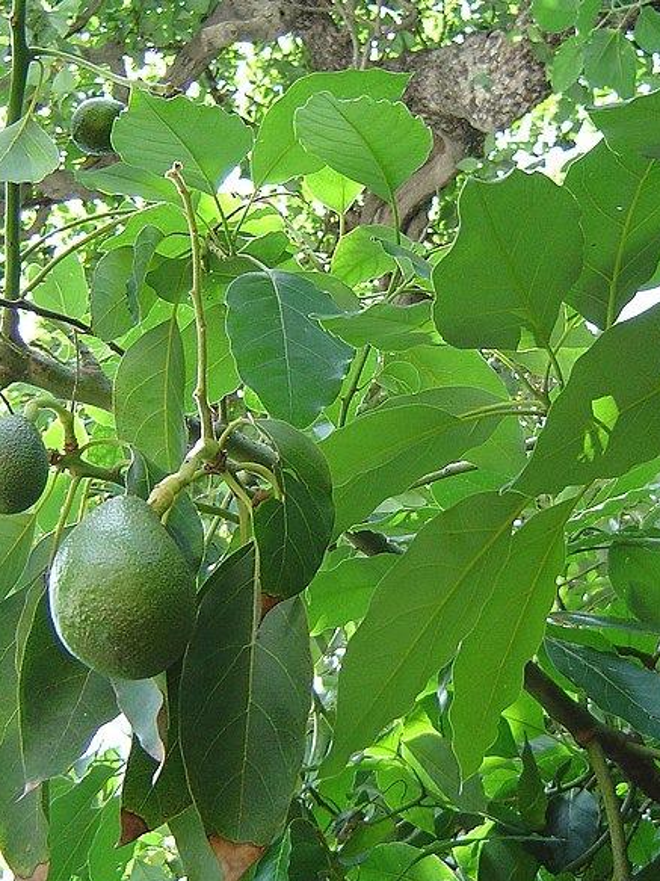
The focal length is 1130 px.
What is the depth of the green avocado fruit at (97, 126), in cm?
106.6
